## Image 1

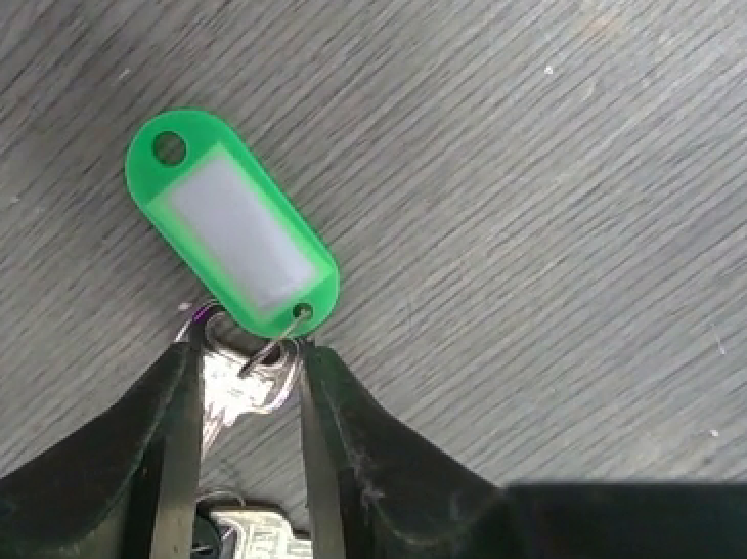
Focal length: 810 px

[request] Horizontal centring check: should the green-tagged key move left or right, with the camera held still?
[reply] right
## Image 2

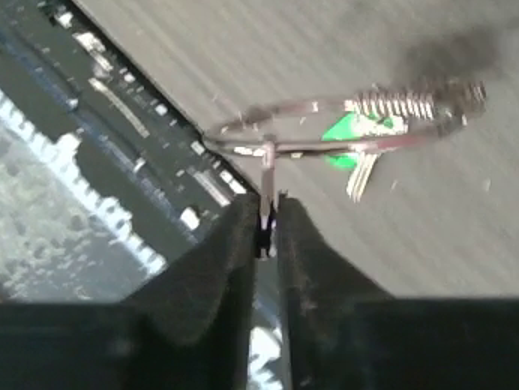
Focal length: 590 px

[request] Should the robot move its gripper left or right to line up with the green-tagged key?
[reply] right
